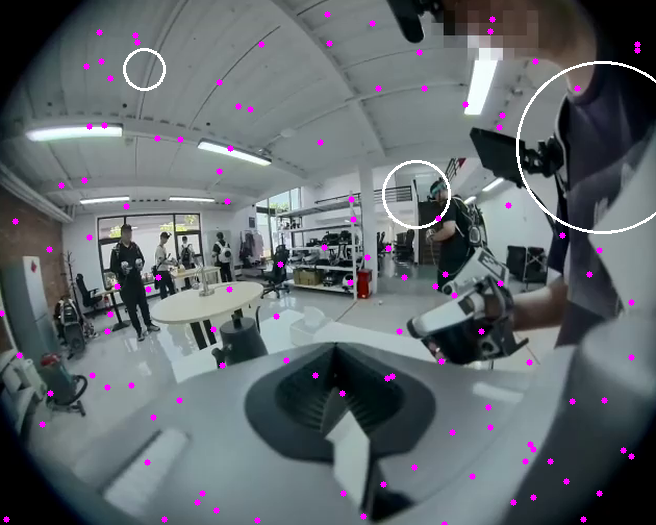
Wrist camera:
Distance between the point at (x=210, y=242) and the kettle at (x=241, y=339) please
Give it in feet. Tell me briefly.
Close to 18.9 feet.
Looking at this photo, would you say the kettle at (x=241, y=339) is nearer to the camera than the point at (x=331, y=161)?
Yes
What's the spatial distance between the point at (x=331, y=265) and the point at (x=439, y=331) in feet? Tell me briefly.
Just about 9.9 feet.
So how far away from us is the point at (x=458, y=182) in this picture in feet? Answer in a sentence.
It's 11.6 feet away.
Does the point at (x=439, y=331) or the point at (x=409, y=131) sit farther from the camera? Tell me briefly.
the point at (x=409, y=131)
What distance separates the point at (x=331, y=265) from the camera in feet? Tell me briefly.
Around 10.3 feet.
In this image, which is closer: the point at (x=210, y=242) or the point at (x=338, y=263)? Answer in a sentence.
The point at (x=338, y=263) is closer.
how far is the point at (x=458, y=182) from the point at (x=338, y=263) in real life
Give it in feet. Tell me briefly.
14.3 feet or so.
